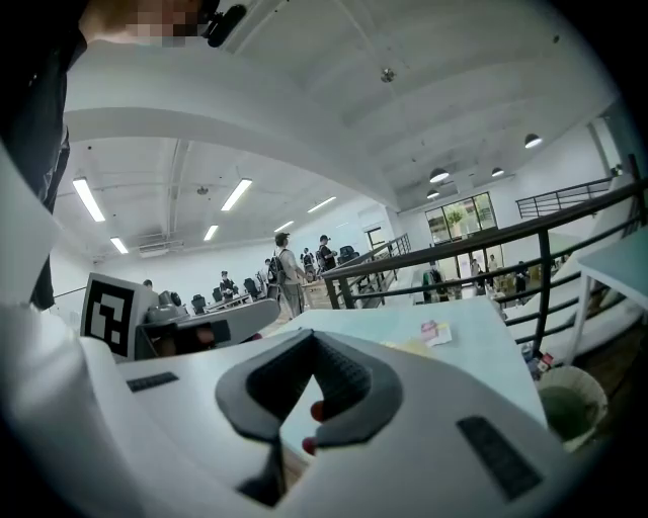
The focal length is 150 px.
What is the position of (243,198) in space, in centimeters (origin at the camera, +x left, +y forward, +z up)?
(228.2, 440.0, 192.4)

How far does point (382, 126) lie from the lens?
270.0 centimetres

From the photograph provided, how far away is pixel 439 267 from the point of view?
6.28 metres

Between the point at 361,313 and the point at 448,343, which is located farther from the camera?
the point at 361,313

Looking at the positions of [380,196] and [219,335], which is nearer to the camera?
[219,335]

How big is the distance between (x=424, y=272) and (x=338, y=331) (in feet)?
25.89

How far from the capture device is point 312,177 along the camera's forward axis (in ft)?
14.84

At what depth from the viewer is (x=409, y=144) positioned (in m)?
3.38

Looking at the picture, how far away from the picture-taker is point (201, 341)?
0.319ft

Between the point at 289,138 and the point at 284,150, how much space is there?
119 millimetres

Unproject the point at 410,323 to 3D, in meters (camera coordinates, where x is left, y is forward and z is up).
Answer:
(-0.428, 0.598, -0.288)

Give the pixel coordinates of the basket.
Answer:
(571, 401)

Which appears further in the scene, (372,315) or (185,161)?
(185,161)

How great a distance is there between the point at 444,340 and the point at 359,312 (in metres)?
0.55

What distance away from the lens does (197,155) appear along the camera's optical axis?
2114 millimetres

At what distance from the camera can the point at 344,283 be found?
119.5 cm

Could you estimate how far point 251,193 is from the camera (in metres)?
4.29

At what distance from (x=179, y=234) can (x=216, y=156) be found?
3732mm
